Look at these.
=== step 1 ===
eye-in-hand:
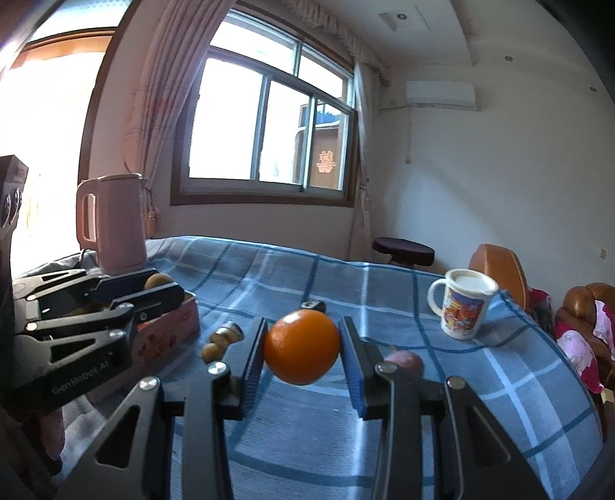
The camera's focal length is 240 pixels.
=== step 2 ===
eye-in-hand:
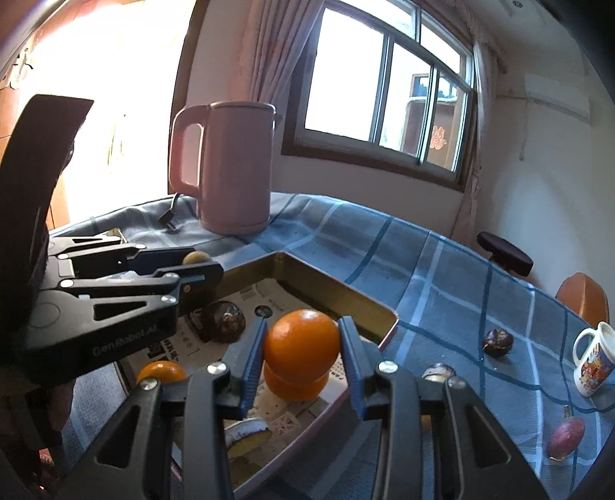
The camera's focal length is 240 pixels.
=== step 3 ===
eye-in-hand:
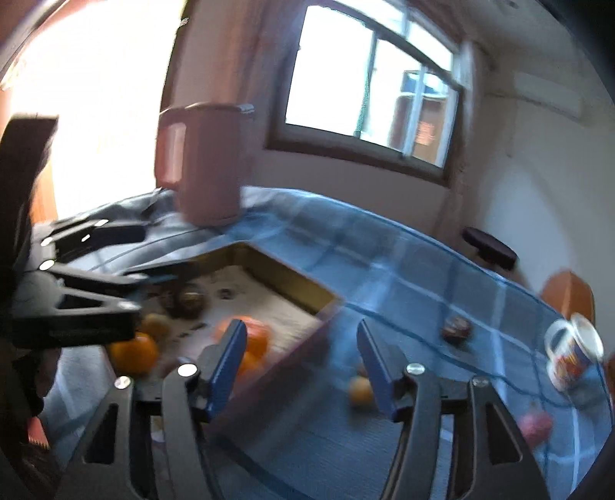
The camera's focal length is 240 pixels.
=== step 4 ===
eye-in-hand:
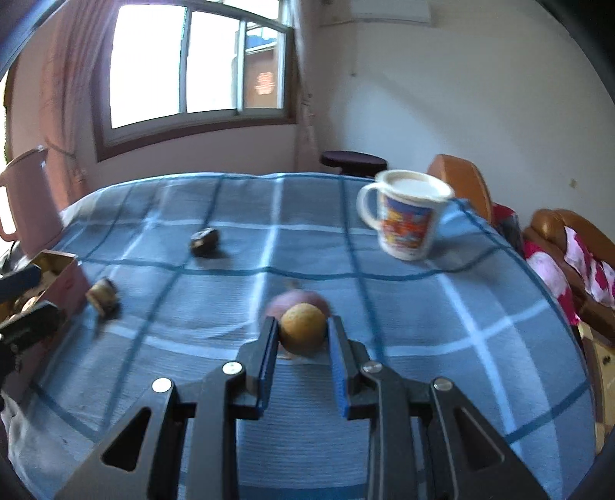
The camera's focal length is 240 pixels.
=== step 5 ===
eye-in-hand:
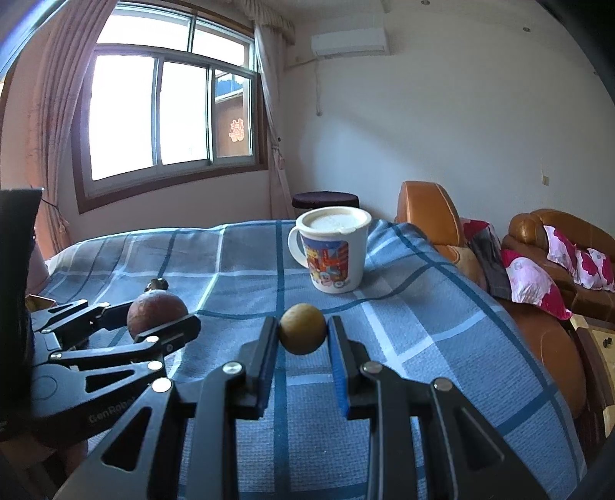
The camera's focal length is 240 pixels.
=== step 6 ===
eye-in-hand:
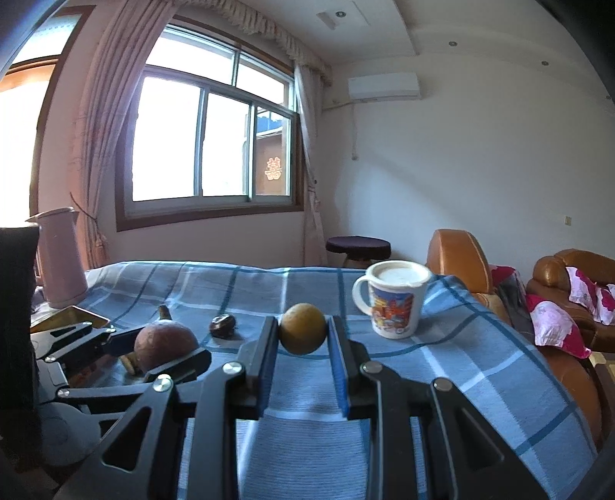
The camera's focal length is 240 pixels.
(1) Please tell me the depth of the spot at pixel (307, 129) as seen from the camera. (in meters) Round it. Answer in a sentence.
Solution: The camera's distance to the spot at pixel (307, 129) comes out to 2.1 m.
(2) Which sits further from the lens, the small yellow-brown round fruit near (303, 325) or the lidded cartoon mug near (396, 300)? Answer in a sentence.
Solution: Seen from the camera, of the lidded cartoon mug near (396, 300) and the small yellow-brown round fruit near (303, 325) the further one is the lidded cartoon mug.
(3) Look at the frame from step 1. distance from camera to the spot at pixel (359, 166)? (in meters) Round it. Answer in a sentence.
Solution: Seen from the camera, the spot at pixel (359, 166) lies at a depth of 2.3 m.
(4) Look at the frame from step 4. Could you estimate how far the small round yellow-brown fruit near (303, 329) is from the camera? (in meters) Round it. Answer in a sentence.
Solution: The range from the camera to the small round yellow-brown fruit near (303, 329) is 0.1 m.
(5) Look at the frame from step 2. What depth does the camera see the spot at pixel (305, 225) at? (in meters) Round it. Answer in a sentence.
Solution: The spot at pixel (305, 225) sits 0.4 m from the camera.
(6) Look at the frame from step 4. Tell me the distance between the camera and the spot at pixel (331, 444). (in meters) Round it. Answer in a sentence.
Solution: The spot at pixel (331, 444) is at a depth of 0.1 m.
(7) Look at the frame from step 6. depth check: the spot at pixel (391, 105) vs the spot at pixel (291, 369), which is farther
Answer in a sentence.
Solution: Measured from the camera, the farther of the spot at pixel (391, 105) and the spot at pixel (291, 369) is the spot at pixel (391, 105).
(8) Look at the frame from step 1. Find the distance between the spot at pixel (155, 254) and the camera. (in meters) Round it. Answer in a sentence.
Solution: The spot at pixel (155, 254) has a depth from the camera of 0.5 m.
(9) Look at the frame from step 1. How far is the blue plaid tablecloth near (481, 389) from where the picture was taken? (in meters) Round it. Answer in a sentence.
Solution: The blue plaid tablecloth near (481, 389) has a depth from the camera of 0.2 m.
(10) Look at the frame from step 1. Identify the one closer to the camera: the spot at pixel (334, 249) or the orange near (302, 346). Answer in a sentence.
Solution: The spot at pixel (334, 249) and the orange near (302, 346) differ in depth, and the closer of them is the orange near (302, 346).
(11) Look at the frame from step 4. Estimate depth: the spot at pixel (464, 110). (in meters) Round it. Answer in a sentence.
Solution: The spot at pixel (464, 110) has a depth from the camera of 1.4 m.
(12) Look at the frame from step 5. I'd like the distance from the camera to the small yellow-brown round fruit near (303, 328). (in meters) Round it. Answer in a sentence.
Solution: The depth of the small yellow-brown round fruit near (303, 328) is 0.1 m.
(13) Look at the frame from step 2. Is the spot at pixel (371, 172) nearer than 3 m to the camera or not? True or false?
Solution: True.
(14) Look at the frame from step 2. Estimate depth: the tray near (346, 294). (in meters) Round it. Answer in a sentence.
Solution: The tray near (346, 294) is at a depth of 0.2 m.
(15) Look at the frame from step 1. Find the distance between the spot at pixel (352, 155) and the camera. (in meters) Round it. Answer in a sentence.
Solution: The distance between the lens and the spot at pixel (352, 155) is 2.3 m.
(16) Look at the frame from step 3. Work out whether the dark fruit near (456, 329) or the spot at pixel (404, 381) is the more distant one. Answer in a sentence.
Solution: Checking the dark fruit near (456, 329) against the spot at pixel (404, 381), the farther from the camera turns out to be the dark fruit near (456, 329).
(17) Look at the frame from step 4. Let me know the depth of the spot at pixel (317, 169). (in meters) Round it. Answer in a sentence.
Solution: The z-distance from the camera to the spot at pixel (317, 169) is 2.3 m.
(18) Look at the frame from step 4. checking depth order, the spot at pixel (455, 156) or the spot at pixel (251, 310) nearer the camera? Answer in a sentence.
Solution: Between the spot at pixel (455, 156) and the spot at pixel (251, 310), the lens is nearest to the spot at pixel (251, 310).
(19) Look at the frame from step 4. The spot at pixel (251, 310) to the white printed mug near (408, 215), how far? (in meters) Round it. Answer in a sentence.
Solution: A string stretched from the spot at pixel (251, 310) to the white printed mug near (408, 215) would measure 0.2 m.
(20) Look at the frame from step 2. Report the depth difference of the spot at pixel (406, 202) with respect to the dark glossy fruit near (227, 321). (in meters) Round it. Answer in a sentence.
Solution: Along the optical axis, the spot at pixel (406, 202) is offset behind the dark glossy fruit near (227, 321) by 1.4 m.
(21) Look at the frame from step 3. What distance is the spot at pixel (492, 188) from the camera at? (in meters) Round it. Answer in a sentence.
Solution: Seen from the camera, the spot at pixel (492, 188) lies at a depth of 1.7 m.
